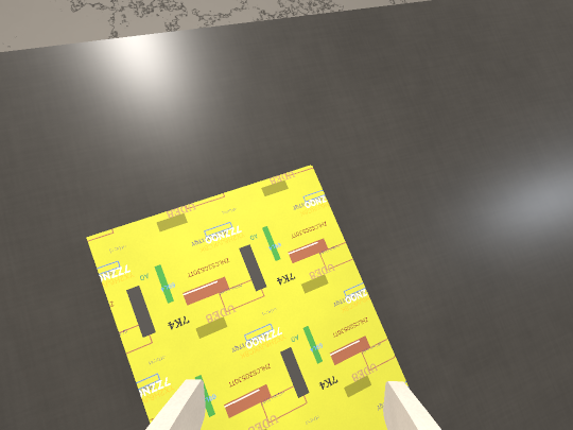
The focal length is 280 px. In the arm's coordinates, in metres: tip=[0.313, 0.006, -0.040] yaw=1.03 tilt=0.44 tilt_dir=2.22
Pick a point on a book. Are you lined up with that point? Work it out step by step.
Book: pixel (259, 346)
Going straight down, the gripper lands at: (279, 366)
Gap right in the picture ≈ -0.011 m
Gap up in the picture ≈ 0.010 m
Picture right, in the arm's axes = (cos(yaw), sin(yaw)) = (cos(1.03), sin(1.03)) = (0.515, 0.857)
Picture up, in the arm's axes = (-sin(yaw), cos(yaw)) = (-0.857, 0.515)
Move = gap right × picture right + gap up × picture up = -0.011 × (0.515, 0.857) + 0.010 × (-0.857, 0.515) = (-0.014, -0.004) m
Target = tip + move = (0.313, 0.006) + (-0.014, -0.004) = (0.299, 0.002) m
Length of the move = √((-0.014)² + (-0.004)²) = 0.015 m
Lined up (within 0.02 m)? 0.015 < 0.02, so yes
